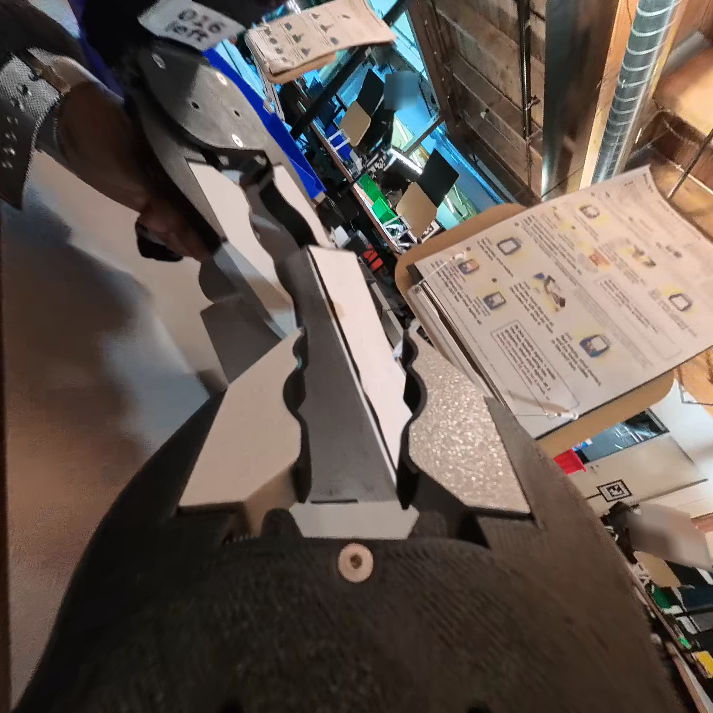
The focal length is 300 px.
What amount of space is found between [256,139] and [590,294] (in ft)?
1.435

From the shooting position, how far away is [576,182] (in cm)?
402.1

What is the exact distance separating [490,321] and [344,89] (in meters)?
4.654

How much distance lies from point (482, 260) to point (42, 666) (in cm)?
48.9

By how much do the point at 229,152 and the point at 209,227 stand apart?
0.056 metres

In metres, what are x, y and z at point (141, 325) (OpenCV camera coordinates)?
(-0.157, -0.023, 0.219)

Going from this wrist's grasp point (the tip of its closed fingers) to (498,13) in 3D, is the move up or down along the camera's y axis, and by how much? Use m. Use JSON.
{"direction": "up", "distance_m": 4.847}

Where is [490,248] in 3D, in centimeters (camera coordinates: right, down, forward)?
(19.6, -15.9, 44.0)

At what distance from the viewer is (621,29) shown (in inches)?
91.30

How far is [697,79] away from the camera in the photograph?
2.422 meters

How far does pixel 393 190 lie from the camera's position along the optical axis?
9.905 feet

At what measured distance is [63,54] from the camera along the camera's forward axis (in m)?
0.159

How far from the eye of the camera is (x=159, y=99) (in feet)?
0.447

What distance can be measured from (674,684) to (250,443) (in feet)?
9.900

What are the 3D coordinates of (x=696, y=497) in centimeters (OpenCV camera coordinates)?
(567.7, 236.0, 499.5)

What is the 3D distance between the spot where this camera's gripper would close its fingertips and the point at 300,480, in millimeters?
92

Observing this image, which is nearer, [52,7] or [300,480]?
[300,480]

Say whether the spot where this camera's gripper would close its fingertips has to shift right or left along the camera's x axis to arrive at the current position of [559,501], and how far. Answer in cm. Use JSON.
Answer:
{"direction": "right", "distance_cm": 4.3}

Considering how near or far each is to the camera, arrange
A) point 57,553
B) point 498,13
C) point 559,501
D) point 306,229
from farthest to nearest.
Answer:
point 498,13
point 306,229
point 57,553
point 559,501

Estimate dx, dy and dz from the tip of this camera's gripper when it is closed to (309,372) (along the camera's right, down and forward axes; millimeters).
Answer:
(-28, 24, 27)

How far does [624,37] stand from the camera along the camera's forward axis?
237.9 centimetres

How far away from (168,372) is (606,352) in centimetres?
47.5

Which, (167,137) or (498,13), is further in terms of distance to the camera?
(498,13)

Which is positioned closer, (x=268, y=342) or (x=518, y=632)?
(x=518, y=632)

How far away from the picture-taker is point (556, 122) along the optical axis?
9.691 ft

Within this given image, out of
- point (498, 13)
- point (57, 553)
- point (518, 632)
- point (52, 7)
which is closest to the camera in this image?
point (518, 632)

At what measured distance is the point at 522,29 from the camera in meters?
3.421
